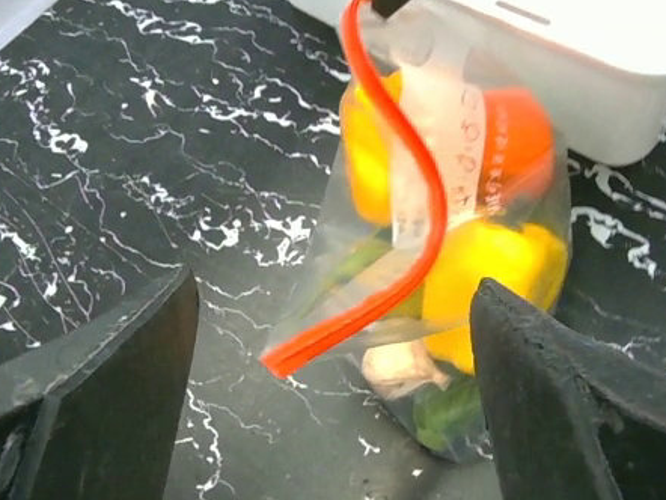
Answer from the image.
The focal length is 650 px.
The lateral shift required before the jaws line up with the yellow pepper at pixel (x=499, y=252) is 3.2in to the right.
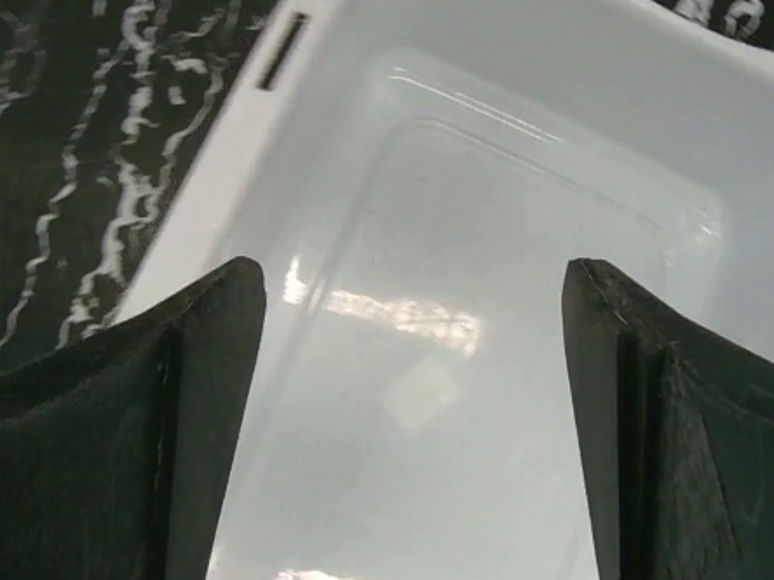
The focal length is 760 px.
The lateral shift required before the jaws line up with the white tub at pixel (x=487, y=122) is 1.3in to the right.
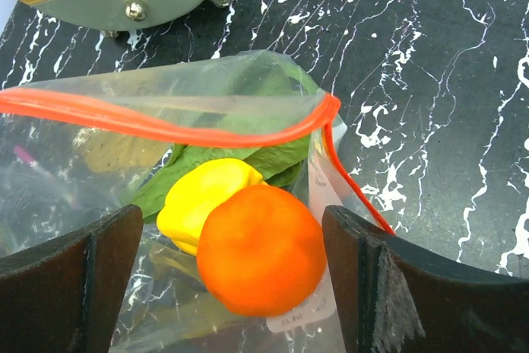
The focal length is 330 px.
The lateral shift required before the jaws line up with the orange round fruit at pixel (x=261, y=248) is 0.6in to the right.
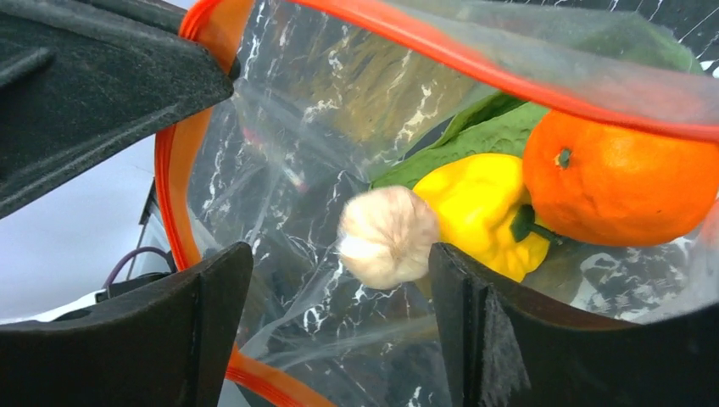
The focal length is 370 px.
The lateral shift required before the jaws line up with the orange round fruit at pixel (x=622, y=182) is 3.9in to the right.
